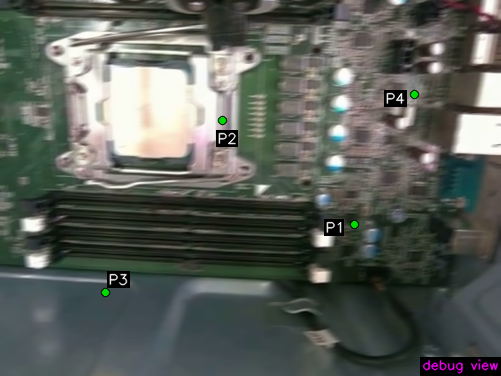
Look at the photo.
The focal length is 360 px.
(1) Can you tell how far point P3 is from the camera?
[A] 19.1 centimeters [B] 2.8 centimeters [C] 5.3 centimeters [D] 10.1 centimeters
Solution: [A] 19.1 centimeters
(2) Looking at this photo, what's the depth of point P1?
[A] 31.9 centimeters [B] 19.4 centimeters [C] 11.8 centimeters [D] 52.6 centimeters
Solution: [B] 19.4 centimeters
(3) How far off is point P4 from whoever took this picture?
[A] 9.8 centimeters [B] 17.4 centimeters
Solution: [B] 17.4 centimeters
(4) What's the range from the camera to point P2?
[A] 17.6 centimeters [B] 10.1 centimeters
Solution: [A] 17.6 centimeters
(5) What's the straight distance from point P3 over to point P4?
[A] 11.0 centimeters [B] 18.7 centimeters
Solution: [B] 18.7 centimeters
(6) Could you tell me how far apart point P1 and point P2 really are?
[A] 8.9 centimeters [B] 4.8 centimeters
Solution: [A] 8.9 centimeters
